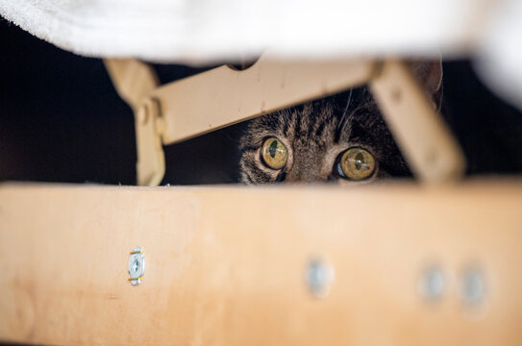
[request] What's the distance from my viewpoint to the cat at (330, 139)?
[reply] Maybe 14.6 in.
